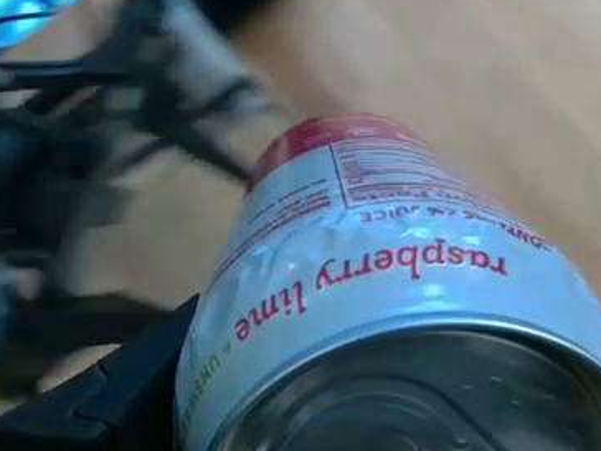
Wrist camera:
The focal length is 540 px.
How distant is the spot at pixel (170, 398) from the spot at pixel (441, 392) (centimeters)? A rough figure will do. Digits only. 4
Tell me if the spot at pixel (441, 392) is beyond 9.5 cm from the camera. No.
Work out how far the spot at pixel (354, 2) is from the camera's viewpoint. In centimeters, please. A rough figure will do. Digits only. 52
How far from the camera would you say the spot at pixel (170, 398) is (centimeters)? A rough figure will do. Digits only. 8
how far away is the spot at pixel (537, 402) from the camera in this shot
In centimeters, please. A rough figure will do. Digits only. 7
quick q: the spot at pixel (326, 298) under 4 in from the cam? Yes.
